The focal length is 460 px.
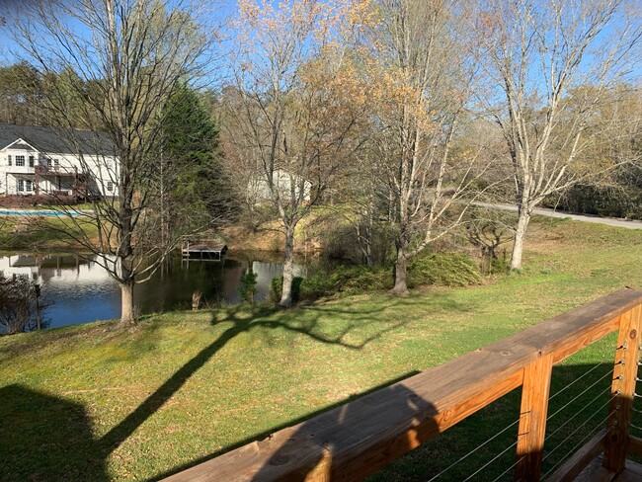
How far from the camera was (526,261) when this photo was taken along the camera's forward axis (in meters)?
17.4

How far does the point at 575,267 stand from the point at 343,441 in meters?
16.4

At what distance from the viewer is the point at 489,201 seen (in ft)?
51.4

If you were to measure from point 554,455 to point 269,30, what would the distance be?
406 inches

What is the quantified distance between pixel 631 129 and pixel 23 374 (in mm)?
19082

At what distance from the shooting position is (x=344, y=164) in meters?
12.1

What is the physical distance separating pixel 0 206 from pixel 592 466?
17185 mm

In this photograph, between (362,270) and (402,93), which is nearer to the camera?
(402,93)

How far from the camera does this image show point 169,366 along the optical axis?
25.0ft

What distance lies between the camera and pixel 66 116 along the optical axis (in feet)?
27.5

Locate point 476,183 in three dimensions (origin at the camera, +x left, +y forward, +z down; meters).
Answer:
(-5.93, 17.53, -2.20)

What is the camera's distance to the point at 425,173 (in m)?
12.6

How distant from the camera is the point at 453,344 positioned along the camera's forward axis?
7.86 meters

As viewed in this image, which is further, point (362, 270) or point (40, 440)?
point (362, 270)

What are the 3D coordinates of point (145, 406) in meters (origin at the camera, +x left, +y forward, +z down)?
(2.35, 6.18, 2.22)

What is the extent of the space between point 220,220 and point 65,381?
7.79 m

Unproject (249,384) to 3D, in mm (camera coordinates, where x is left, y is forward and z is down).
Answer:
(1051, 6746, 2109)

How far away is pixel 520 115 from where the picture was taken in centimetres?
1426

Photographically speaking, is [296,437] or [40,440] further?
[40,440]

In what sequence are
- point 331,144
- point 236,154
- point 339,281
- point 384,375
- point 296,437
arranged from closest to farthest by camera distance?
point 296,437 < point 384,375 < point 331,144 < point 339,281 < point 236,154

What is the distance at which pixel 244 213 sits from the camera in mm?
18984

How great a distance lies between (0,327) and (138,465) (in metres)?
11.5

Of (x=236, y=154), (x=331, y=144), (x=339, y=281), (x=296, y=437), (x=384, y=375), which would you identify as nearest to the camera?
(x=296, y=437)
